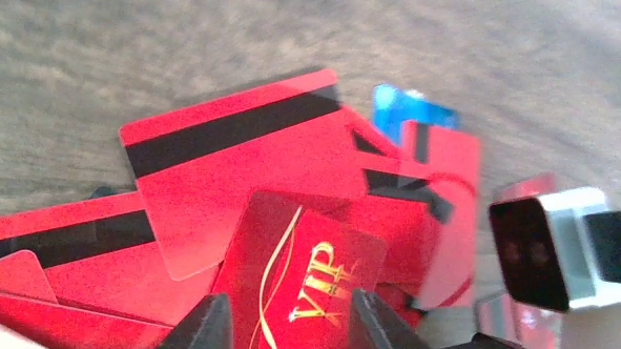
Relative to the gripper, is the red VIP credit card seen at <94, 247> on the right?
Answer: No.
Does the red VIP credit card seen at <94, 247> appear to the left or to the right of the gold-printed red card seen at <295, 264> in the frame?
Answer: Left.
